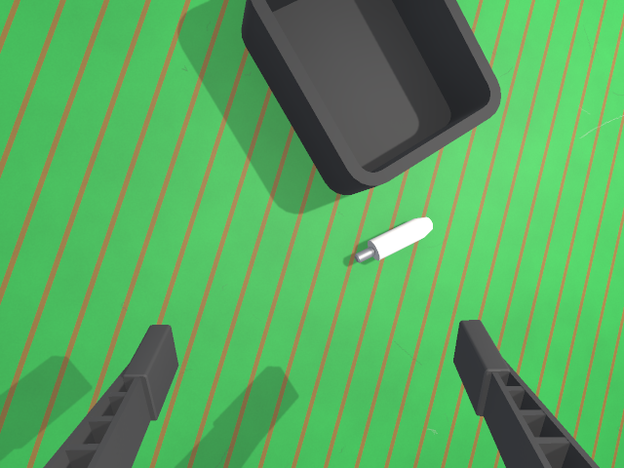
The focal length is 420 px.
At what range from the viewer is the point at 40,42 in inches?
7.88

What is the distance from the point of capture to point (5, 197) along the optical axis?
19.5 centimetres

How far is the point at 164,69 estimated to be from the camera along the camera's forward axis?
0.21m

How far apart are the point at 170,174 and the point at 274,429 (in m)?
0.14

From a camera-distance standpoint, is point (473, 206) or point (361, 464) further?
point (473, 206)

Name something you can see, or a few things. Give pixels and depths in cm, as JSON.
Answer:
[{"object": "plug", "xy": [395, 239], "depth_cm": 22.9}, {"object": "tray", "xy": [370, 81], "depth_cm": 23.8}]

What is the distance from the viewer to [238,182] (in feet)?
0.73

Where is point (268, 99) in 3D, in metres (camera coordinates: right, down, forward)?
(-0.023, -0.072, 0.226)

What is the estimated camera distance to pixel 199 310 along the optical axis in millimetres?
215

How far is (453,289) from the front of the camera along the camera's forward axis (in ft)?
0.82

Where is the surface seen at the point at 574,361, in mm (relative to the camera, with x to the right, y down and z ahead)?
(168, 81, 271)

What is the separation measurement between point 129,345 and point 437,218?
180mm

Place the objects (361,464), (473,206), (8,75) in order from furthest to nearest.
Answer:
1. (473,206)
2. (361,464)
3. (8,75)

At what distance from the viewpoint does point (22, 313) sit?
19.6 cm

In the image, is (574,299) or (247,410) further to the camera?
(574,299)

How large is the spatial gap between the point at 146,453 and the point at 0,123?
171mm

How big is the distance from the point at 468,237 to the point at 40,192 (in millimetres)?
229

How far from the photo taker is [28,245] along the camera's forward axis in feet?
0.65
